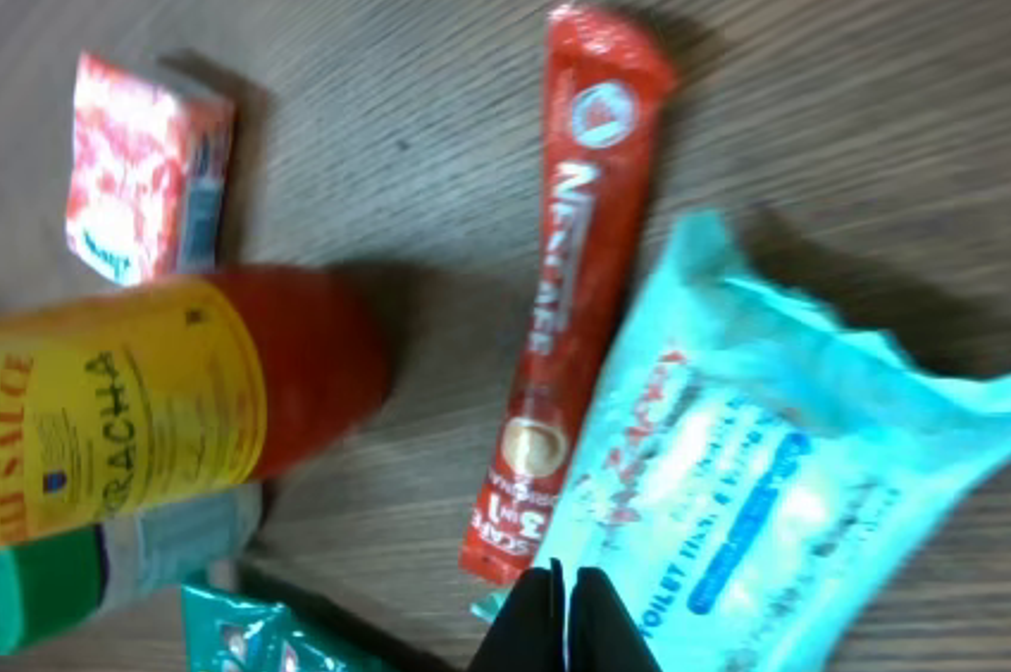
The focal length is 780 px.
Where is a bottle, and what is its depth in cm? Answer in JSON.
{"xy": [8, 430], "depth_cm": 15.2}
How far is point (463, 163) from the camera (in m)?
0.212
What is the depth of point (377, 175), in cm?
22.9
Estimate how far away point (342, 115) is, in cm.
23.3
